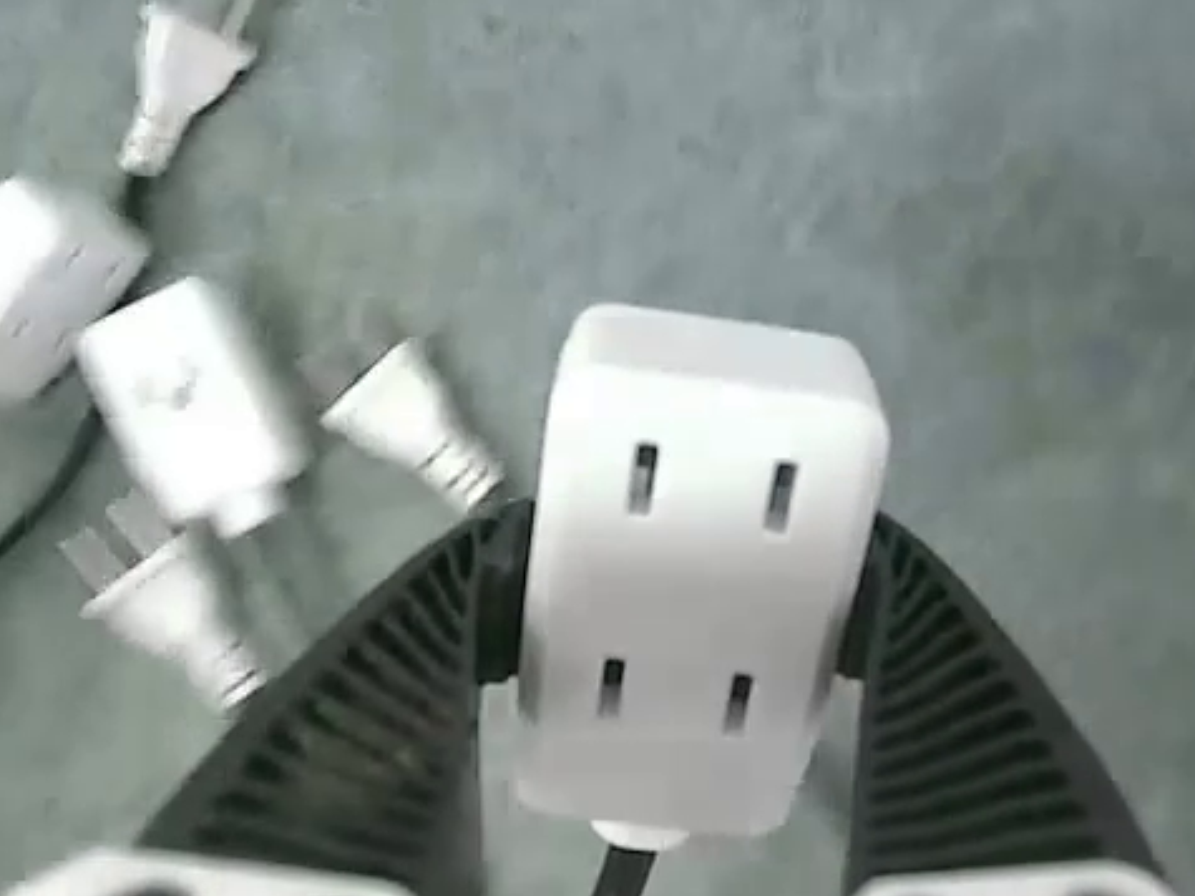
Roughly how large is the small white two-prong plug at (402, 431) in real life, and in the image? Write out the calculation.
Real size ≈ 4.6 cm
Edges: (348, 350), (453, 507)
Size in pixels = √((453 - 348)² + (507 - 350)²) = 189 px
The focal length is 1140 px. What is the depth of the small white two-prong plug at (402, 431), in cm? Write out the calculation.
Depth = focal length · real size / size in pixels = 1140 · 4.6 / 189 = 27.7 cm
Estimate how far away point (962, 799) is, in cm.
8.5
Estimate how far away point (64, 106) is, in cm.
29.0
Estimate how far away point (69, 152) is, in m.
0.287
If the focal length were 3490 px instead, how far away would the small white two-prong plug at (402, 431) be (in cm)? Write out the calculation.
Depth = focal length · real size / size in pixels = 3490 · 4.6 / 189 = 84.9 cm
